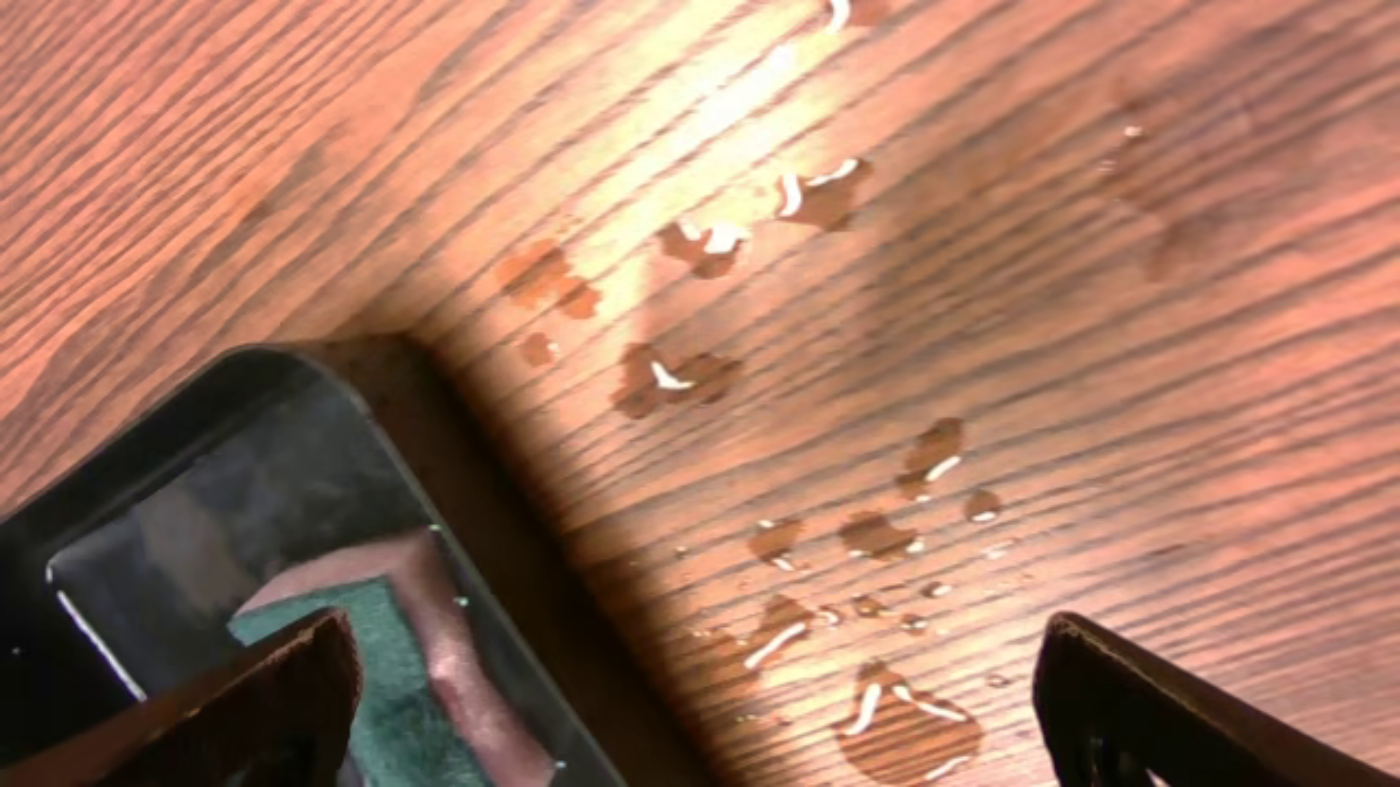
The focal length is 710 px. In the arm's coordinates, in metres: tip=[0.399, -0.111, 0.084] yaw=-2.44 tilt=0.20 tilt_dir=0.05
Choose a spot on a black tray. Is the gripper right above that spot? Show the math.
Black tray: at (313, 451)
Going straight down, the gripper lands at: (753, 423)
Gap right in the picture: about -0.126 m
Gap up in the picture: about -0.017 m
Picture right, in the arm's axes = (cos(yaw), sin(yaw)) = (cos(-2.44), sin(-2.44)) = (-0.764, -0.645)
Picture up, in the arm's axes = (-sin(yaw), cos(yaw)) = (0.645, -0.764)
Move = gap right * picture right + gap up * picture up = -0.126 * (-0.764, -0.645) + (-0.017) * (0.645, -0.764) = (0.085, 0.094) m
New position = tip + move = (0.399, -0.111) + (0.085, 0.094) = (0.484, -0.017) m
Length of the move = sqrt(0.085^2 + 0.094^2) = 0.127 m
Lined up (within 0.02 m)? 0.127 >= 0.02, so no
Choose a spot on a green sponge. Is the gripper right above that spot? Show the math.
Green sponge: at (410, 753)
Going straight down, the gripper lands at: (753, 423)
Gap right in the picture: about -0.089 m
Gap up in the picture: about -0.092 m
Picture right, in the arm's axes = (cos(yaw), sin(yaw)) = (cos(-2.44), sin(-2.44)) = (-0.764, -0.645)
Picture up, in the arm's axes = (-sin(yaw), cos(yaw)) = (0.645, -0.764)
Move = gap right * picture right + gap up * picture up = -0.089 * (-0.764, -0.645) + (-0.092) * (0.645, -0.764) = (0.009, 0.128) m
New position = tip + move = (0.399, -0.111) + (0.009, 0.128) = (0.408, 0.017) m
Length of the move = sqrt(0.009^2 + 0.128^2) = 0.128 m
Lined up (within 0.02 m)? 0.128 >= 0.02, so no
